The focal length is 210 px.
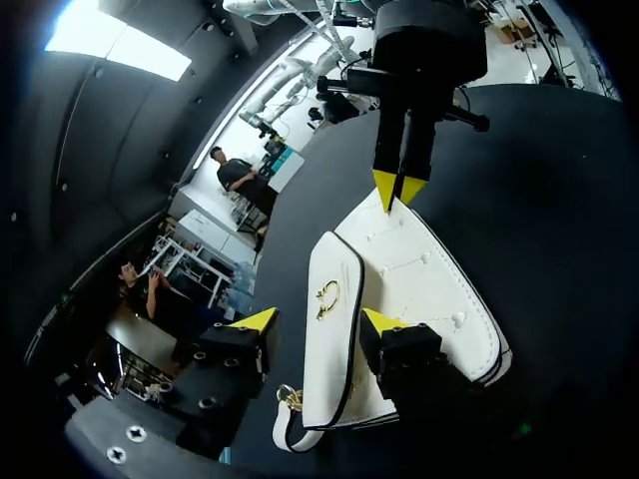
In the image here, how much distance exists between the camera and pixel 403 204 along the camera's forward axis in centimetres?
16.0

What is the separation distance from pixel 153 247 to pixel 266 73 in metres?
4.98

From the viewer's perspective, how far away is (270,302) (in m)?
0.43

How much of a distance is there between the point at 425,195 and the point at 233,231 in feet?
18.17

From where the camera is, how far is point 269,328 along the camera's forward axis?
0.324ft

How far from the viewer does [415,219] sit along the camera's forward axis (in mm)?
142

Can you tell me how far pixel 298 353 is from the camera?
0.25 metres

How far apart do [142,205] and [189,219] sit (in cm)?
154.0

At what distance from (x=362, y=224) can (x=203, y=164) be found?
6164 mm

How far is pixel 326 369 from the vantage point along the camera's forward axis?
126mm

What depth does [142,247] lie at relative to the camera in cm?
395.7

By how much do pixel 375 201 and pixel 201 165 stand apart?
6.20m

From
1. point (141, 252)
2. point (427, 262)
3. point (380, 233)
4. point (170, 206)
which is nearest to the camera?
point (427, 262)

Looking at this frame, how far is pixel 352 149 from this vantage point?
24.22 inches

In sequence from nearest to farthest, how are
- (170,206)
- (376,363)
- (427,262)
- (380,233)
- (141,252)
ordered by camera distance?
1. (376,363)
2. (427,262)
3. (380,233)
4. (141,252)
5. (170,206)

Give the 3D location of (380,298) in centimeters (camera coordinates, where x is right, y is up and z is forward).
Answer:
(4.4, -4.4, 14.3)

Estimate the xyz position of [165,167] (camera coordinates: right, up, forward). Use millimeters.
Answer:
(-4246, 1932, 4452)

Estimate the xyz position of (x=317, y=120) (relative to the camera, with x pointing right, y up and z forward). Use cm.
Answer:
(-5.9, 286.6, 462.2)

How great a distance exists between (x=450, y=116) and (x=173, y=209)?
6.43m

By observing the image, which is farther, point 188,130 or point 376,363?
point 188,130

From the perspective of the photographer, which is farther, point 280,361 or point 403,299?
point 280,361

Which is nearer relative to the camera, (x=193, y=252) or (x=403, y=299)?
(x=403, y=299)

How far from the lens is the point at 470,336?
67mm
